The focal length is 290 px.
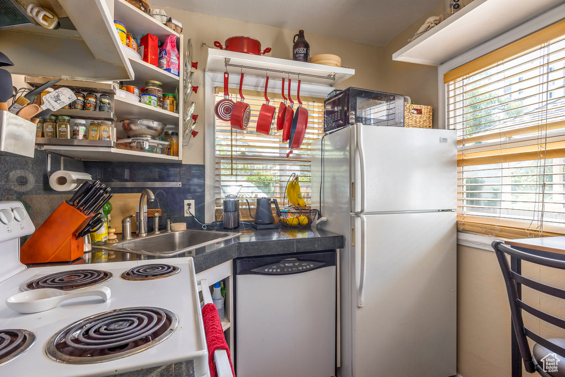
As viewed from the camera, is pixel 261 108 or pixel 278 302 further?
pixel 261 108

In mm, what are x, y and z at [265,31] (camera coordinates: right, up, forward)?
(-132, 1237, 2281)

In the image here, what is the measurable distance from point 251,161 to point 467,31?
1.57 meters

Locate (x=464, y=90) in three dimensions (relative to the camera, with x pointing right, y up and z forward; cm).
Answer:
(118, 64, 188)

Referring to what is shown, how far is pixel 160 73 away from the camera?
1.59 meters

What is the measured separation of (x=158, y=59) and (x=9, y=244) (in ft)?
3.70

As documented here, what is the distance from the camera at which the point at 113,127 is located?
1372 millimetres

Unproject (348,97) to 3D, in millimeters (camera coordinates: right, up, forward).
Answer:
(417, 568, 1819)

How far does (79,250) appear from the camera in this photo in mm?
1252

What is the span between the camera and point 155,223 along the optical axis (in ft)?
6.07

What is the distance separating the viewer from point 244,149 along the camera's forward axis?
7.34 feet

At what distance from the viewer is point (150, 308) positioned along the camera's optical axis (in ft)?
2.29

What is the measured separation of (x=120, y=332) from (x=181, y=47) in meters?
1.61

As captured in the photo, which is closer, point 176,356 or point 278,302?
point 176,356

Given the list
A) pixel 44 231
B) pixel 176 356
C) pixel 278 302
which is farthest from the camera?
pixel 278 302

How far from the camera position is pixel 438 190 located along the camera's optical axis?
1765 mm

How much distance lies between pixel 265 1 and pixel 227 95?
26.9 inches

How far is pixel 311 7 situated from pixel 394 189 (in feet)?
4.61

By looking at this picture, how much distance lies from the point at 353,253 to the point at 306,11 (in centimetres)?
172

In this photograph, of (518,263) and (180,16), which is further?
(180,16)

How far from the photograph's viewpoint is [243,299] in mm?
1580

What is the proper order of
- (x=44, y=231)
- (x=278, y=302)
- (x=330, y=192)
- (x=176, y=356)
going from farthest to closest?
(x=330, y=192)
(x=278, y=302)
(x=44, y=231)
(x=176, y=356)

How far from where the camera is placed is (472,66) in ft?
5.83
